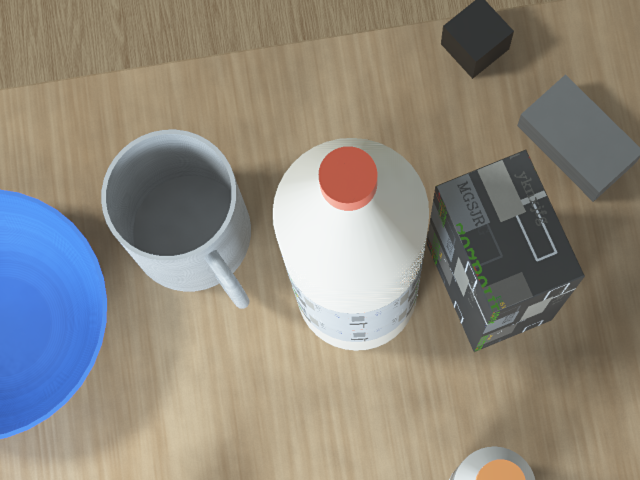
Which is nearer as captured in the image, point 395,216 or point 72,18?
point 395,216

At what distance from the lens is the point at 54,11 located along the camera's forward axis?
1.867 m

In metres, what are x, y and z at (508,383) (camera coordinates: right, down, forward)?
(0.135, 0.103, 0.965)

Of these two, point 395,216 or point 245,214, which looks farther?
point 245,214

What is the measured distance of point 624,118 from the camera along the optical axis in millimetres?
1006

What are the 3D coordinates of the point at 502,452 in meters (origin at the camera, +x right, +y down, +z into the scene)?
(0.115, 0.134, 0.850)

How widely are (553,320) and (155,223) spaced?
0.300m

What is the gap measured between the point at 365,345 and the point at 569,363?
0.485 feet

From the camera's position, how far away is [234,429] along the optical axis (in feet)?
3.169

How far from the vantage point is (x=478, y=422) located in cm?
96.0

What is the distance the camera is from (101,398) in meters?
0.975

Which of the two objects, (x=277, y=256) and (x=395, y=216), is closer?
(x=395, y=216)

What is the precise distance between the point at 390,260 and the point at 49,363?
1.123ft

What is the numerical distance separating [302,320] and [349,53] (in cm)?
20.9

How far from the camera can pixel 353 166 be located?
0.683m

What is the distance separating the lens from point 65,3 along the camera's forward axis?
1.869 metres

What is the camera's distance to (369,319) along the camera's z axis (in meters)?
0.852
